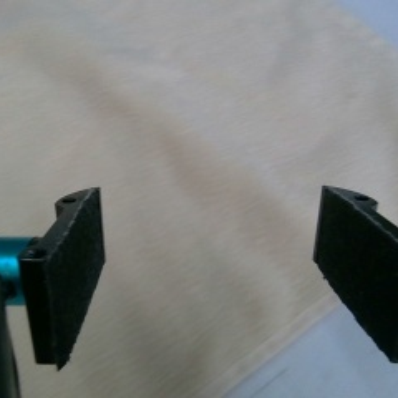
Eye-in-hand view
Comparing the towel @ (69, 100) with the surface at (143, 223), the nearer to the camera is the surface at (143, 223).
Comparing the surface at (85, 17) with the surface at (153, 247), the nearer to the camera is the surface at (153, 247).
Comparing the surface at (389, 307) with the surface at (75, 107), the nearer to the camera is the surface at (389, 307).
